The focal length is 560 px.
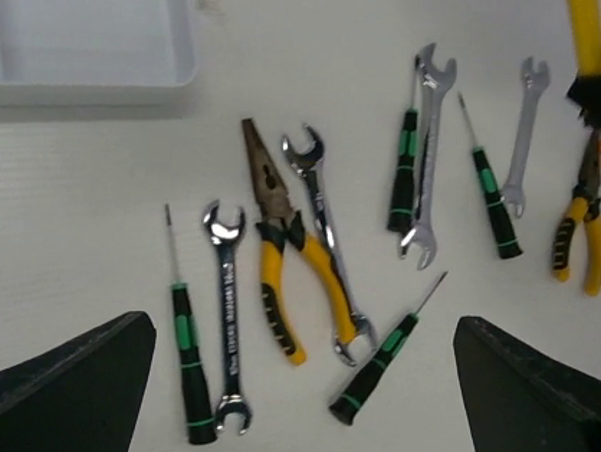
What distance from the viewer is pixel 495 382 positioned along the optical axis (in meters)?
0.12

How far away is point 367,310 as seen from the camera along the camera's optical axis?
40.7 cm

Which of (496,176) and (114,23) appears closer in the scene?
(114,23)

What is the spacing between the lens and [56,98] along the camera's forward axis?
0.32 meters

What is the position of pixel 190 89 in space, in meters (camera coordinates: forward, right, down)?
(0.367, -0.070, -0.086)

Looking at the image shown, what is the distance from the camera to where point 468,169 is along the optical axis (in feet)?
1.53

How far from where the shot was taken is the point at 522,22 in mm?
516

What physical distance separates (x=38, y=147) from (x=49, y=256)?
0.202 feet

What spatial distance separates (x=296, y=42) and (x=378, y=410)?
0.888 ft

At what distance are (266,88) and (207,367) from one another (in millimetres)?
190

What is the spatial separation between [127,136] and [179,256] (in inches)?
3.09

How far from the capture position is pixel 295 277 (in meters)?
0.38

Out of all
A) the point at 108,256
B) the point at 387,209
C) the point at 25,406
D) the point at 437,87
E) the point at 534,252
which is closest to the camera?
the point at 25,406

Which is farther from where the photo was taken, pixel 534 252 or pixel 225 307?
pixel 534 252

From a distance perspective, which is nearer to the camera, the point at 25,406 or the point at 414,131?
the point at 25,406

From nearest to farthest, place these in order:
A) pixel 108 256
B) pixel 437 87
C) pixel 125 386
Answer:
pixel 125 386 → pixel 108 256 → pixel 437 87

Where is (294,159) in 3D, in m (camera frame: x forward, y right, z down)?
(0.390, -0.004, -0.045)

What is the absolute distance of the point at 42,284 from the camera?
31.5 centimetres

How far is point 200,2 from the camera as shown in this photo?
1.235 feet

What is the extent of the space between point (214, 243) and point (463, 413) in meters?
0.24

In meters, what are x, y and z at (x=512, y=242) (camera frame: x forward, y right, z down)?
(0.460, 0.177, 0.014)

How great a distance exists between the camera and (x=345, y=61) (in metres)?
0.42

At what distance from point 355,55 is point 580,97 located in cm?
18.4
